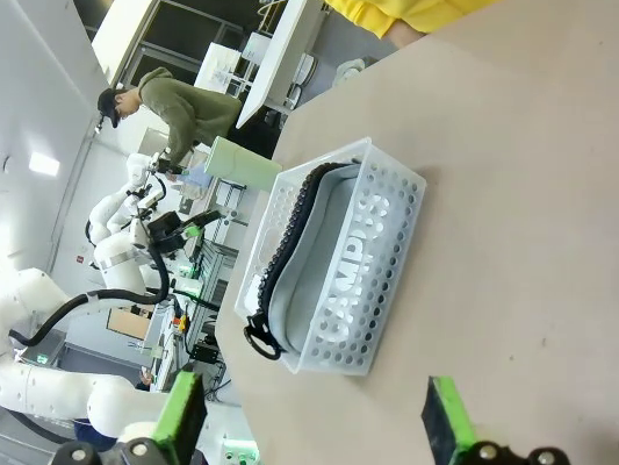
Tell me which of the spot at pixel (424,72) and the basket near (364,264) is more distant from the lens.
the spot at pixel (424,72)
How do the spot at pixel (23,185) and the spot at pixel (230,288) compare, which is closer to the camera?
the spot at pixel (230,288)
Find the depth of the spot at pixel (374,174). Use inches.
14.2 in
